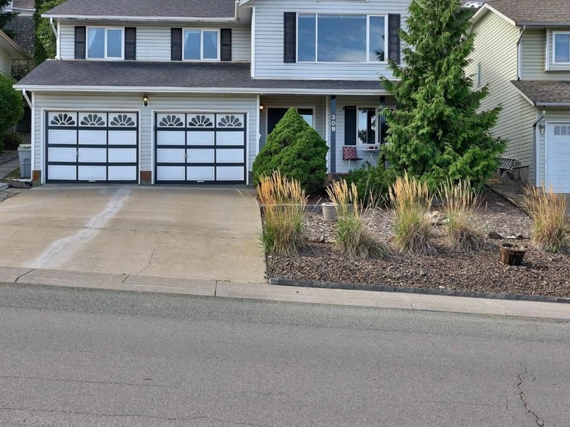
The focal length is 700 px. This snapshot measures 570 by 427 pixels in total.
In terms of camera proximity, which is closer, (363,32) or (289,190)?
(289,190)

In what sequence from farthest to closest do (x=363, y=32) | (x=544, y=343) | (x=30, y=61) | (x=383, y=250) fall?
(x=30, y=61) > (x=363, y=32) > (x=383, y=250) > (x=544, y=343)

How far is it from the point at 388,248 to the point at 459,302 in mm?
2396

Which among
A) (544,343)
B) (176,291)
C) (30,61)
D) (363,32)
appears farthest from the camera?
(30,61)

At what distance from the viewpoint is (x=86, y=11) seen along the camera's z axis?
23626 millimetres

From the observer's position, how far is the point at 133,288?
33.9 feet

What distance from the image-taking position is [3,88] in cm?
2592

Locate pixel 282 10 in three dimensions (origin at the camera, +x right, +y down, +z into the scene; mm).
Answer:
(-74, -6586, 22465)

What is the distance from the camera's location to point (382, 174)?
17727 mm

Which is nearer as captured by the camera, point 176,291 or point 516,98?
point 176,291

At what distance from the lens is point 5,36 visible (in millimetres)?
32111

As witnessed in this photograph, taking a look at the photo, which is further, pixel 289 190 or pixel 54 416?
pixel 289 190

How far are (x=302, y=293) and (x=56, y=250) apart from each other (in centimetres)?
472

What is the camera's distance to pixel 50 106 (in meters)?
21.5

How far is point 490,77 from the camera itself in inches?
1012

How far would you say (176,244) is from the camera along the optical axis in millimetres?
13384

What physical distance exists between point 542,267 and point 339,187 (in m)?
4.23

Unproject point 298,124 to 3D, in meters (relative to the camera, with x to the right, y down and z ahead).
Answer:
(0.37, -2.42, 18.92)

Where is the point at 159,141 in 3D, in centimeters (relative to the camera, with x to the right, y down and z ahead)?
(-400, -230, 2213)

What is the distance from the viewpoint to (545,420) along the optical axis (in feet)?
18.2

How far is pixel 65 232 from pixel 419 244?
696cm

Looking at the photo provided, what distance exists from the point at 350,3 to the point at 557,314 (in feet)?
48.5

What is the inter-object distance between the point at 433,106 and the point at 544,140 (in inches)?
200
